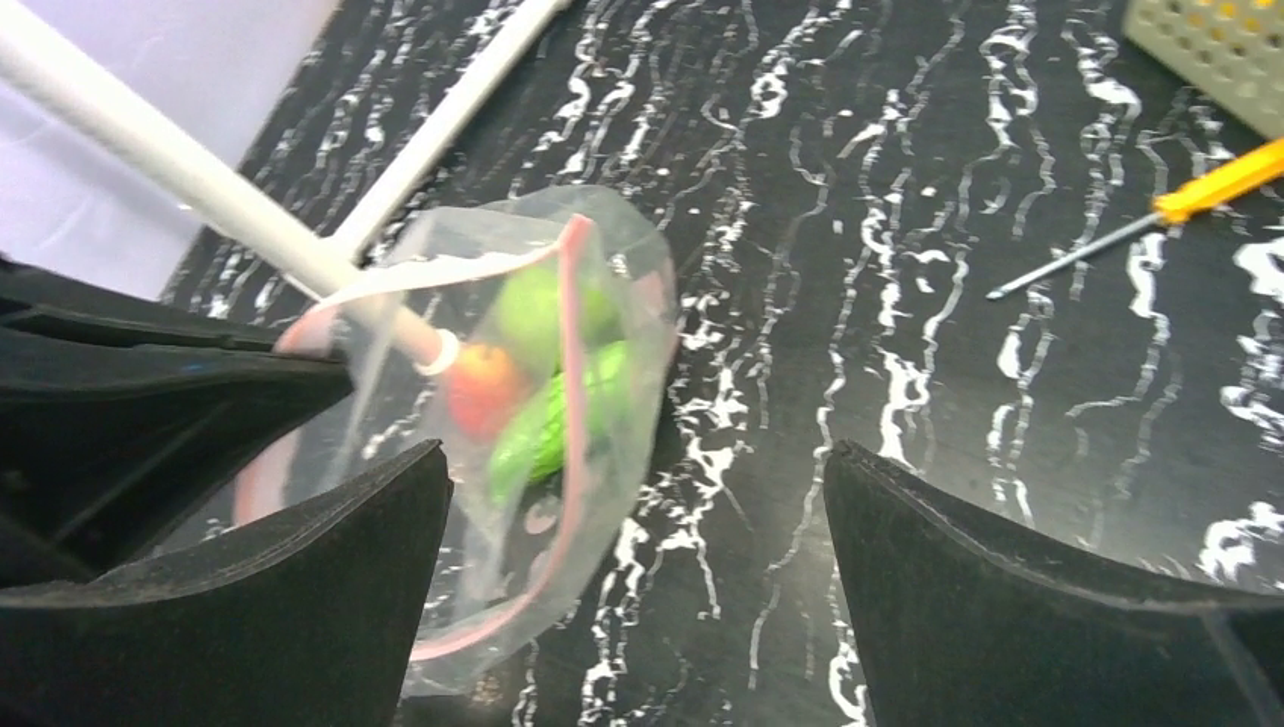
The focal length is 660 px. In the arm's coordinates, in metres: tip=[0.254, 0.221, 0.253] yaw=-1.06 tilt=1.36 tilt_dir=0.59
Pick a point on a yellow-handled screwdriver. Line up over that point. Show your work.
Yellow-handled screwdriver: pixel (1242, 174)
Going straight down, the gripper lands at: (796, 594)
Offset right in the picture: about 0.259 m
Offset up in the picture: about 0.192 m
Picture right, in the arm's axes = (cos(yaw), sin(yaw)) = (cos(-1.06), sin(-1.06)) = (0.489, -0.872)
Picture up, in the arm's axes = (-sin(yaw), cos(yaw)) = (0.872, 0.489)
Move = offset right * picture right + offset up * picture up = 0.259 * (0.489, -0.872) + 0.192 * (0.872, 0.489) = (0.294, -0.132) m
Goal = tip + move = (0.254, 0.221) + (0.294, -0.132) = (0.548, 0.089) m
Distance to move = sqrt(0.294^2 + (-0.132)^2) = 0.322 m
Already lined up (within 0.02 m)? 0.322 >= 0.02, so no
